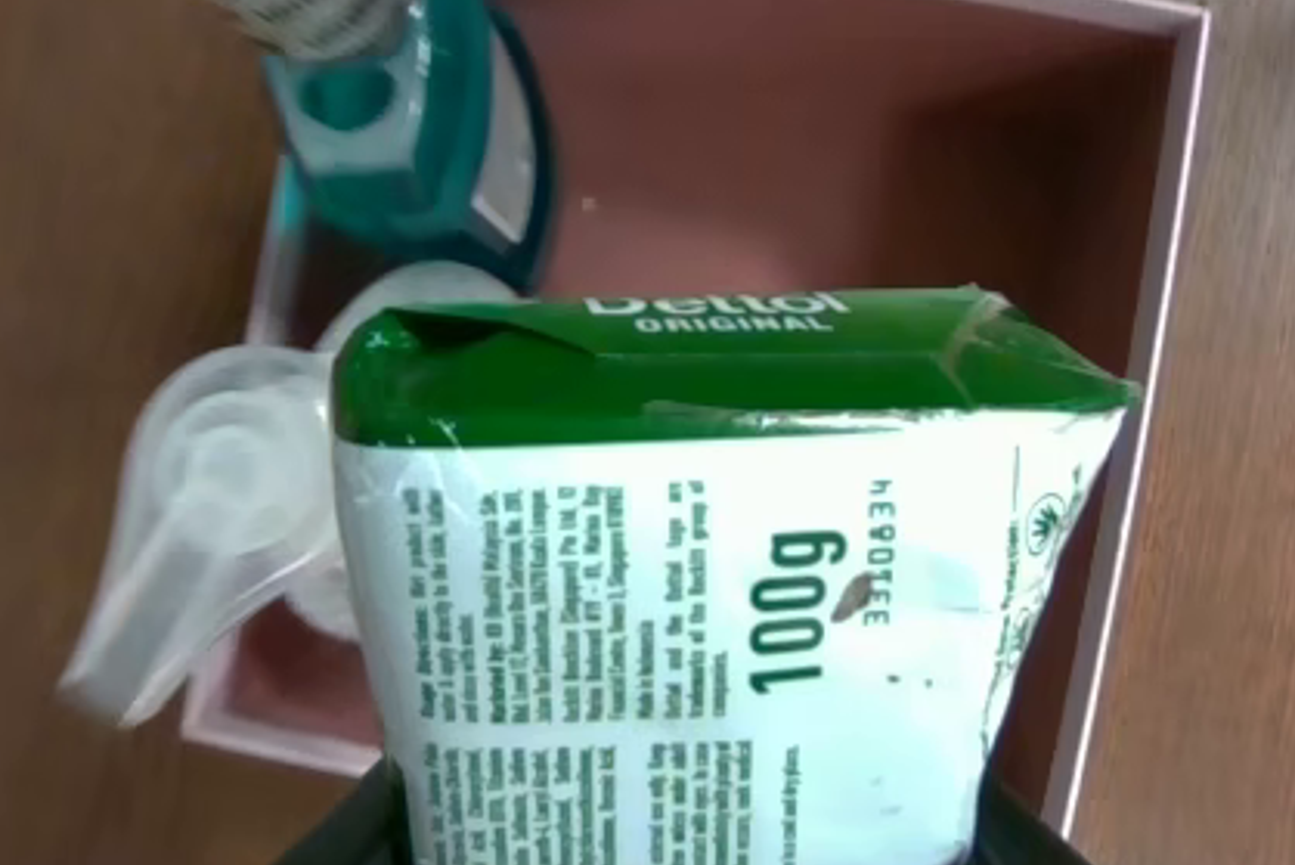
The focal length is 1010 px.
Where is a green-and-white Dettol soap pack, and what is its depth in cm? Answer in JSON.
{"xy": [714, 506], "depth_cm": 6.1}
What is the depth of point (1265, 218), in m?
0.293
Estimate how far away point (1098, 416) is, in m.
0.064
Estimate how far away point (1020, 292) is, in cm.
29.5
